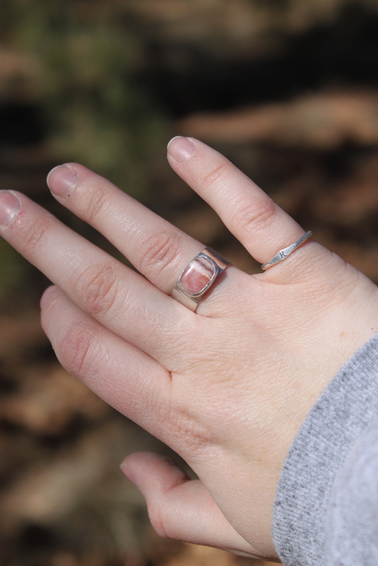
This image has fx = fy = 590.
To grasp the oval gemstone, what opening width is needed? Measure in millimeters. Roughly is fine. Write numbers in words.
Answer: nine millimetres
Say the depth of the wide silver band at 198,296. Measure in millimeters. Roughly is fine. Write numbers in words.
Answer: one hundred ninety-two millimetres
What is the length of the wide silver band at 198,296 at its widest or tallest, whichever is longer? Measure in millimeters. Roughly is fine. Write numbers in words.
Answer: twenty millimetres
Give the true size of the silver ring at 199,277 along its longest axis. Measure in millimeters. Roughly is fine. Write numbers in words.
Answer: twenty millimetres
